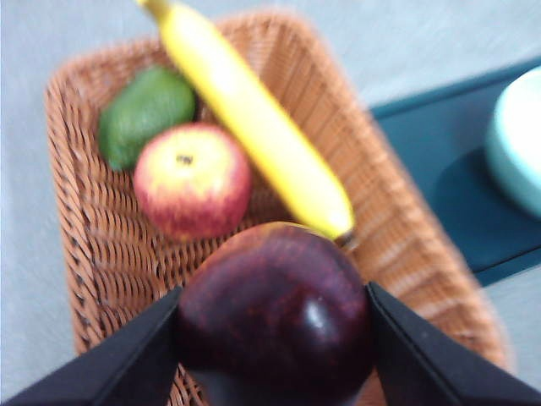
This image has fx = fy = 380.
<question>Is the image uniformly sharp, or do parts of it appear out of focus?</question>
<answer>Parts of the image appear out of focus, including the right side of the scene.</answer>
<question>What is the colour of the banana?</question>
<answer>The banana is yellow.</answer>
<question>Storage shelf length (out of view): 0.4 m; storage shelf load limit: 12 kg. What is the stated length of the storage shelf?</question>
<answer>The stated length of the storage shelf is 0.4 m.</answer>
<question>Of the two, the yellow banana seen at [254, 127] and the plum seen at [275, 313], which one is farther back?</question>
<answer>Probably the yellow banana.</answer>
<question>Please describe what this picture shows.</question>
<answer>A gripper holds a dark, round, plum-like fruit above a woven basket containing a banana, an apple and a green fruit, with part of a pale round object on a dark teal surface to the right.</answer>
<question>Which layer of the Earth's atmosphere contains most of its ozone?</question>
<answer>The stratosphere</answer>
